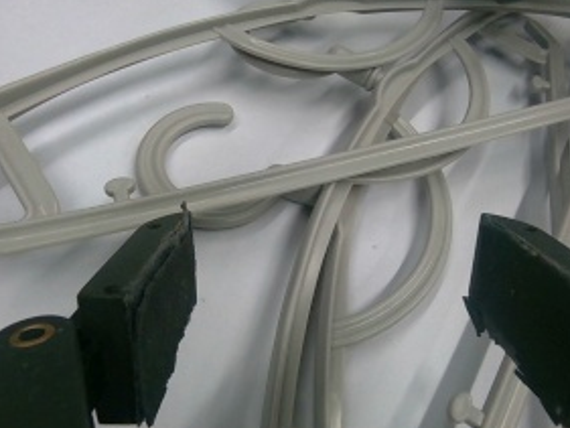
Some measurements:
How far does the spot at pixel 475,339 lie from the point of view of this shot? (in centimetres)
approx. 17.1 centimetres
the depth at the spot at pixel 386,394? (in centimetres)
approx. 15.5 centimetres
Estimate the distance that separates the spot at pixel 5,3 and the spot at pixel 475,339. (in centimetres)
approx. 28.4 centimetres
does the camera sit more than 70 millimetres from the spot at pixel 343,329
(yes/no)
yes
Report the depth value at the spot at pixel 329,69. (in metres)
approx. 0.216 metres
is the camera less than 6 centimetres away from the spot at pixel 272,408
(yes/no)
no
